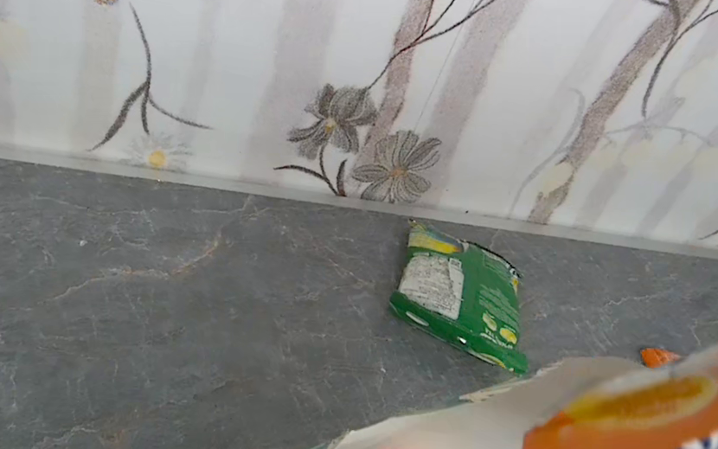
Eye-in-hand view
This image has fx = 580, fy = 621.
<question>Give the pixel coordinates of a green packet.</question>
<answer>(464, 302)</answer>
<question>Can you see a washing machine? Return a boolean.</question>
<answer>False</answer>
